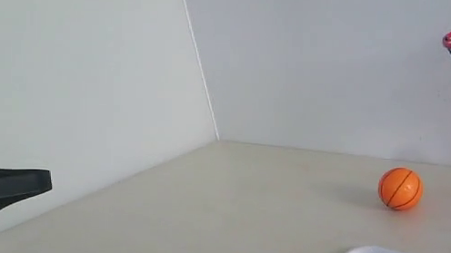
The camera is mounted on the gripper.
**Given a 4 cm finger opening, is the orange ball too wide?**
Yes.

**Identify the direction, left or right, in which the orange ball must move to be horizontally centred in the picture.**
Left.

